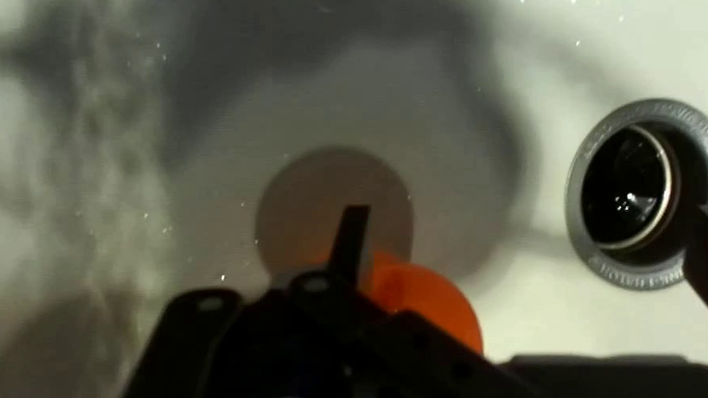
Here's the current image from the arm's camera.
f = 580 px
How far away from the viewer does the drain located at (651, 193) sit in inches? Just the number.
13.6
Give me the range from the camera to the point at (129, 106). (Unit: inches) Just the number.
10.8
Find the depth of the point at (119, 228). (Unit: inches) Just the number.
11.1
